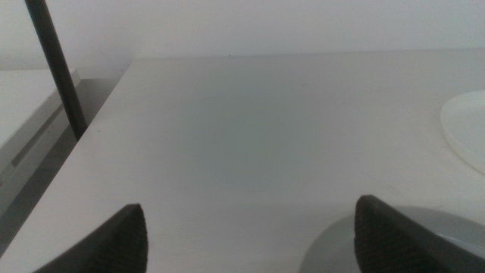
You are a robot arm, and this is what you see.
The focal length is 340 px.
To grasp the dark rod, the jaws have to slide left.
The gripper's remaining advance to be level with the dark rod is 32 cm.
